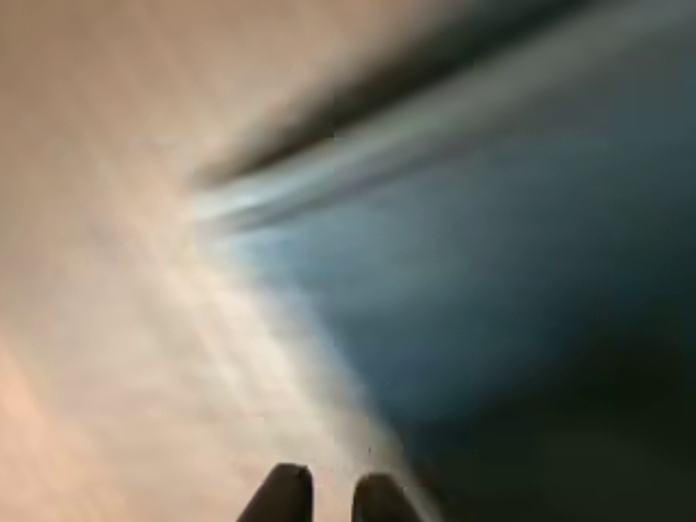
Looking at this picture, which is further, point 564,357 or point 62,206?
point 62,206

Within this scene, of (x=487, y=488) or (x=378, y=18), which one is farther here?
(x=487, y=488)

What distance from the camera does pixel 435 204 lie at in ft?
0.33

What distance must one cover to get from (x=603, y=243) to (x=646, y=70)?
22mm

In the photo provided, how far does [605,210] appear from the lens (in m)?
0.09

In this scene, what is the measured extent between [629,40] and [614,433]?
5.5 centimetres

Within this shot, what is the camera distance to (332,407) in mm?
120

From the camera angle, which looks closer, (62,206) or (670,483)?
(670,483)

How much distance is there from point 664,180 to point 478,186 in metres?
0.02

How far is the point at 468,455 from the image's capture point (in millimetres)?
114

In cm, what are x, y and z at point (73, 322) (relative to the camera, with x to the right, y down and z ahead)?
(-5.3, 1.2, 13.6)

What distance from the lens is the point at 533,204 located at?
0.10m

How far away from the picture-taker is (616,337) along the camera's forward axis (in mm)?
98

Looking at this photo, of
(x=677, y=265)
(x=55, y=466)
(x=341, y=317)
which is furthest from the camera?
(x=55, y=466)

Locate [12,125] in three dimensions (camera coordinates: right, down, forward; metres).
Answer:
(-0.059, -0.024, 0.123)

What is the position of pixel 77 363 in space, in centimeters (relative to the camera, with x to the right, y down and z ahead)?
(-5.4, 2.0, 14.0)

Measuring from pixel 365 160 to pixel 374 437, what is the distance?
0.156ft

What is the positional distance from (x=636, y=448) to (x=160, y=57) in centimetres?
9.1

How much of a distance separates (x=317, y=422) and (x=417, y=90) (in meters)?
0.06

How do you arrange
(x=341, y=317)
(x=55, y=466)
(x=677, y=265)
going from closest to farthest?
1. (x=677, y=265)
2. (x=341, y=317)
3. (x=55, y=466)

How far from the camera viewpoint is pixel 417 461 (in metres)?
0.12

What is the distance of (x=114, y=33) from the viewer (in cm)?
10.8

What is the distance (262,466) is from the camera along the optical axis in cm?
13.2
